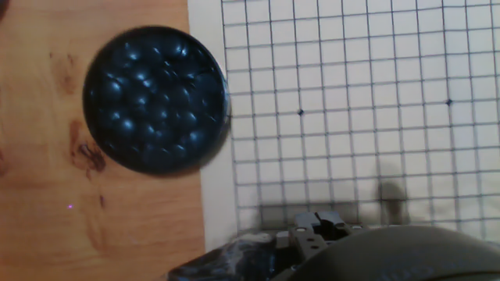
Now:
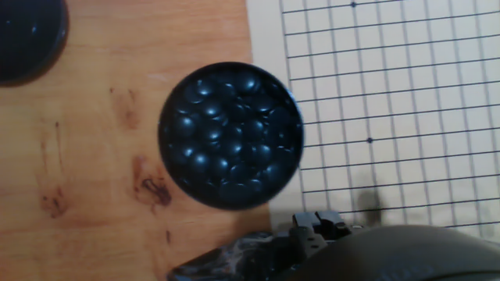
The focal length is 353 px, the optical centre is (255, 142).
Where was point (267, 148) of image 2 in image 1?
[192, 115]
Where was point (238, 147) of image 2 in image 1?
[164, 113]
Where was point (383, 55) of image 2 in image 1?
[318, 25]
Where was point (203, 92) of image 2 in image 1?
[131, 56]
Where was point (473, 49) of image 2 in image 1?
[411, 22]
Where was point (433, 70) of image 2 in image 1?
[368, 42]
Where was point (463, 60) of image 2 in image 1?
[399, 33]
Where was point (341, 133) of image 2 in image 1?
[274, 104]
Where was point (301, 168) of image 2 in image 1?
[233, 137]
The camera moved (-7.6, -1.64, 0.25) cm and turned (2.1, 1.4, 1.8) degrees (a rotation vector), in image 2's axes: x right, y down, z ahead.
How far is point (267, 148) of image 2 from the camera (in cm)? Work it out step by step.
Match in image 1: (192, 115)
Lens distortion: small
With the camera's turn undone = (192, 115) rotated by (-2.1, -1.4, -1.8) degrees = (183, 130)
Disparity in x = 183 - 267 = -84 px
Pixels from centre = 183 - 255 = -72 px
Depth = (focal length * move right - pixels from centre * move ahead) / disparity = (353 * (-7.6) - (-72) * 0.25) / (-84) = (-2682.8 - (-18)) / (-84) = -2664.8 / (-84) = 31.7 cm
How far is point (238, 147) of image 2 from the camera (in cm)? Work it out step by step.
Match in image 1: (164, 113)
Lens distortion: small
With the camera's turn undone = (164, 113) rotated by (-2.1, -1.4, -1.8) degrees = (154, 129)
Disparity in x = 154 - 238 = -84 px
Pixels from centre = 154 - 255 = -101 px
Depth = (focal length * move right - pixels from centre * move ahead) / disparity = (353 * (-7.6) - (-101) * 0.25) / (-84) = (-2682.8 - (-25.25)) / (-84) = -2657.55 / (-84) = 31.6 cm
